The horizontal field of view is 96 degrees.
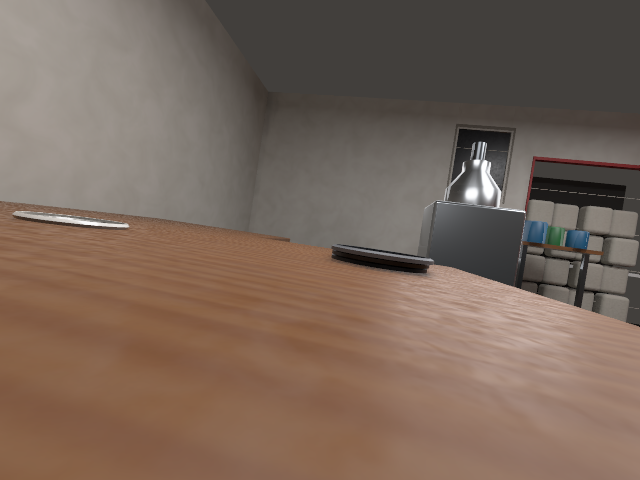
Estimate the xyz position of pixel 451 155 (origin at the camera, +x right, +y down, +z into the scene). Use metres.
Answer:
(2.331, -1.498, 5.131)

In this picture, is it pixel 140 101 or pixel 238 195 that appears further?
pixel 238 195

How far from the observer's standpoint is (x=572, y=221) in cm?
478.5

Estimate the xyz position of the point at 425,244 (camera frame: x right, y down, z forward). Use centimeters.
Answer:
(131.8, 5.6, 361.8)

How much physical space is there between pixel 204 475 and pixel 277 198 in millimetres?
5738

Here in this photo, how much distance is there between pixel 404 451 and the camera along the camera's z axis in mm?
116

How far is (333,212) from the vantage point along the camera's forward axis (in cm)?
550.3

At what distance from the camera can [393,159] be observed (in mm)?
5313

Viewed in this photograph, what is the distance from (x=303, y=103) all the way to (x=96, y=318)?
606.1cm

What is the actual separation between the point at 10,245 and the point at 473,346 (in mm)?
615

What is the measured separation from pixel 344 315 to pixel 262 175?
5.744 m

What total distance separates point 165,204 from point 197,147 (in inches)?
36.88

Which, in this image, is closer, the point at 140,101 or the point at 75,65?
the point at 75,65

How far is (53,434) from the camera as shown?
0.099 meters

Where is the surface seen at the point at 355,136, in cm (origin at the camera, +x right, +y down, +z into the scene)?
(66.7, -194.5, 544.0)

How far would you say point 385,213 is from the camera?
17.492 feet

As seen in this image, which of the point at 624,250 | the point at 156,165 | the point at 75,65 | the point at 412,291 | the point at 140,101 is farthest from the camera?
the point at 624,250

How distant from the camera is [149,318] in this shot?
0.713ft

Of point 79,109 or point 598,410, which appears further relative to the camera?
point 79,109

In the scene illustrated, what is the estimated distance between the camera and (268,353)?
0.187 meters

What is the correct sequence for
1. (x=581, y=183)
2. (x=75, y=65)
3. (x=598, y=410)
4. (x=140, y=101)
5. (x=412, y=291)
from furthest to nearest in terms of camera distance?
(x=581, y=183)
(x=140, y=101)
(x=75, y=65)
(x=412, y=291)
(x=598, y=410)

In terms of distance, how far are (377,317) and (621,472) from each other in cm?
20.6

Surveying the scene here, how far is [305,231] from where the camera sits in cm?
559.7
